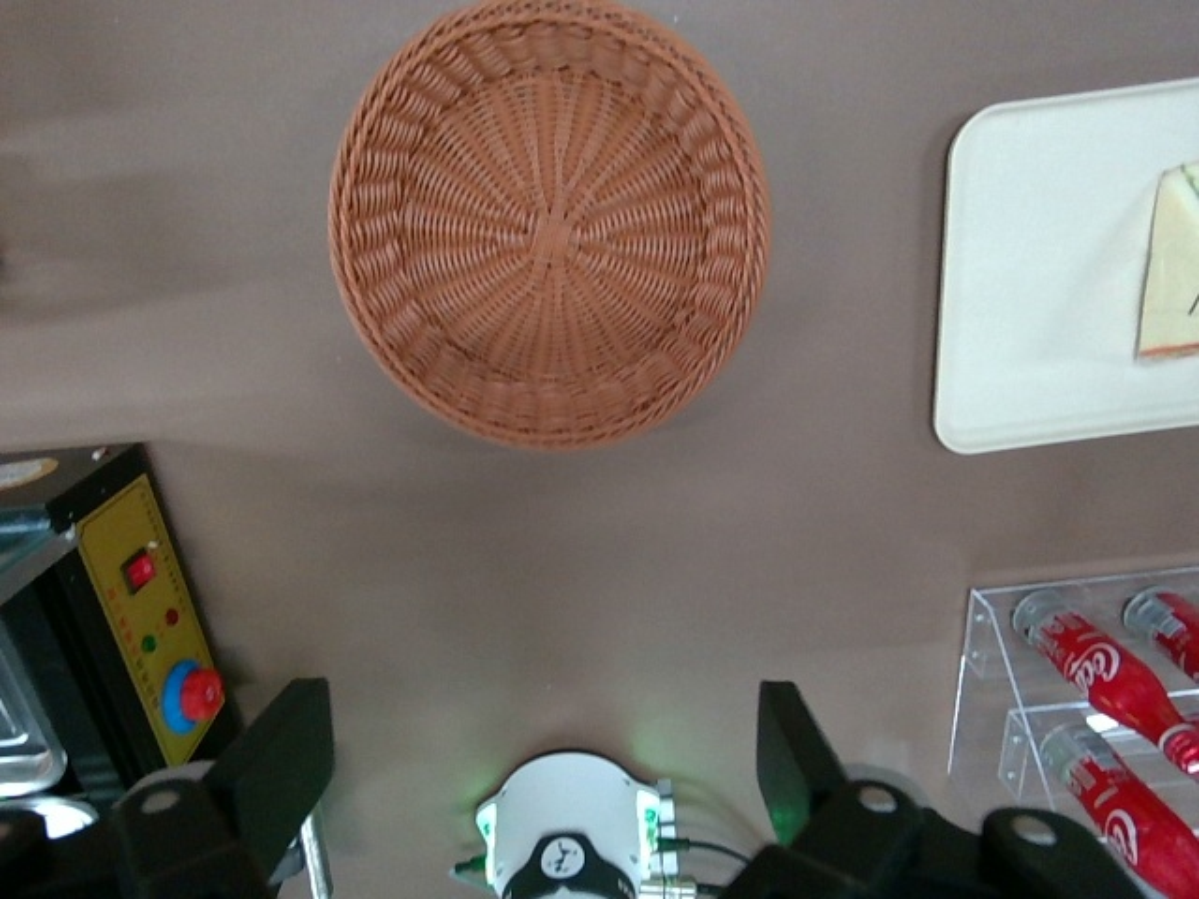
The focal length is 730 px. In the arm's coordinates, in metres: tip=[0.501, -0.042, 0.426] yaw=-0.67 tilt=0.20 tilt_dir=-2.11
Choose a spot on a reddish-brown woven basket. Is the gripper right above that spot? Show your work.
Reddish-brown woven basket: pixel (549, 221)
Where the gripper would land: (569, 335)
Error right in the picture ~ -0.012 m
Error up in the picture ~ 0.083 m
Picture right, in the arm's axes = (cos(yaw), sin(yaw)) = (cos(-0.67), sin(-0.67)) = (0.784, -0.621)
Picture up, in the arm's axes = (-sin(yaw), cos(yaw)) = (0.621, 0.784)
Move = error right * picture right + error up * picture up = -0.012 * (0.784, -0.621) + 0.083 * (0.621, 0.784) = (0.042, 0.073) m
Target = tip + move = (0.501, -0.042) + (0.042, 0.073) = (0.543, 0.031) m
Distance to move = sqrt(0.042**2 + 0.073**2) = 0.084 m
Lined up (within 0.02 m)? 0.084 >= 0.02, so no
